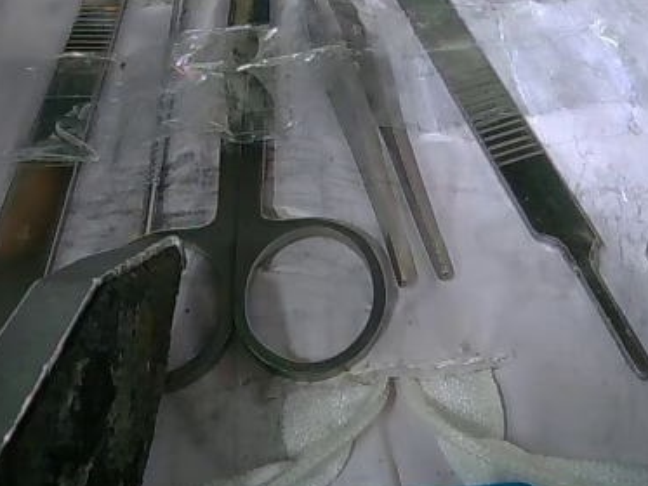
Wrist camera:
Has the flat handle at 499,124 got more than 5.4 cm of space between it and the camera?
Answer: yes
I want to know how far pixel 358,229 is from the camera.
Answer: Around 10.6 cm.
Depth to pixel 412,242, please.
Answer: 10.5 cm.
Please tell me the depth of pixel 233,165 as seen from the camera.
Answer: Approximately 11.7 cm.
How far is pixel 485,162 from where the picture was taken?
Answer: 11.4 cm from the camera.
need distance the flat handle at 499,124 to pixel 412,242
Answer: Just about 3.0 cm.
